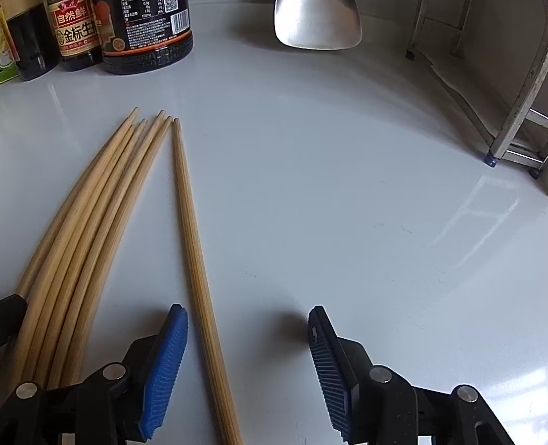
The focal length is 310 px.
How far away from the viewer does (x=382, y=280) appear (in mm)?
141

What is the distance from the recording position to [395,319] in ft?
0.42

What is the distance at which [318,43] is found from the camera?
286 millimetres

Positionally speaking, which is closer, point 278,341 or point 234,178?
point 278,341

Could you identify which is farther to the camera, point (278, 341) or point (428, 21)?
point (428, 21)

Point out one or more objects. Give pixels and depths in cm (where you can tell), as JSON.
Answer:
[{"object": "metal spatula", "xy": [318, 11], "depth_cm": 26.1}, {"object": "steel rack", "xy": [517, 71]}]

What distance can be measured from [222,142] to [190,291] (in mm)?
105

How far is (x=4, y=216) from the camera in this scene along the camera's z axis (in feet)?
0.48

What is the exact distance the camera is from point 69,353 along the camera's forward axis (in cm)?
10.2

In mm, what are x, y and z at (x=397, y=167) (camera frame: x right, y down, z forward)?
(84, -38, 192)

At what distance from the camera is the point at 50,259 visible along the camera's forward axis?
0.404 ft

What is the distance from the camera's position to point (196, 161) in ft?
0.59

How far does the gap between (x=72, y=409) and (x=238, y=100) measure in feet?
0.75

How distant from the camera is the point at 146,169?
0.17 meters

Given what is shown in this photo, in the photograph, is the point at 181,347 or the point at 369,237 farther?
the point at 369,237

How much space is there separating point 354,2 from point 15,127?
0.38 m

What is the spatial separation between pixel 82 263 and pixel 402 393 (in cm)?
14.8

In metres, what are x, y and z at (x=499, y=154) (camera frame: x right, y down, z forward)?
(0.191, -0.061, 0.200)
